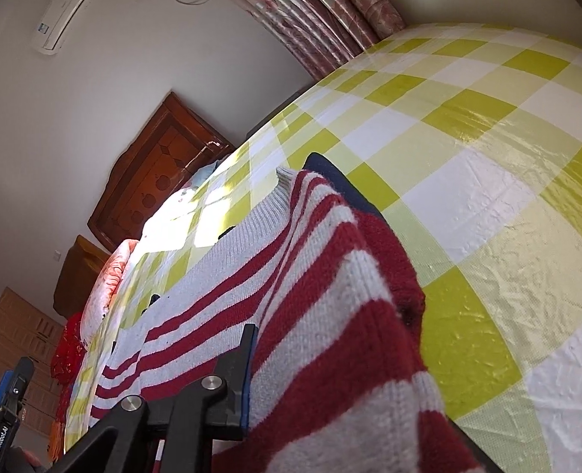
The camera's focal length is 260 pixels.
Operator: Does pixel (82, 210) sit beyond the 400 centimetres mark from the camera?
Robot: No.
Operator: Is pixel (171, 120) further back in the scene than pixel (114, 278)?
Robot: Yes.
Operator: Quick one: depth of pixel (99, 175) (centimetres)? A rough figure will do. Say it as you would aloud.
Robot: One hundred seventy-two centimetres.
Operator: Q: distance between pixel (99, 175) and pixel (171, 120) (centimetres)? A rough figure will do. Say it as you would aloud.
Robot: Eighty-four centimetres.
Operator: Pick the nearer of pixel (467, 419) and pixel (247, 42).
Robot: Pixel (467, 419).
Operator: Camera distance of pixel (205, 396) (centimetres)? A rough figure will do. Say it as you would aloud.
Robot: Six centimetres.
